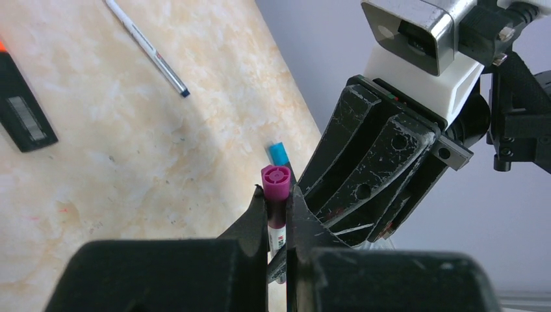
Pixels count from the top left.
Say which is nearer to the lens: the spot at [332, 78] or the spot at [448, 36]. The spot at [448, 36].
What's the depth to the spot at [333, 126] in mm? 168 mm.
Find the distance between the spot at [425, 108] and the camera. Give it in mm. 155 mm.
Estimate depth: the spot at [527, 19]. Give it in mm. 125 mm.
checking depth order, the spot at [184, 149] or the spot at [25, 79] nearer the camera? The spot at [25, 79].
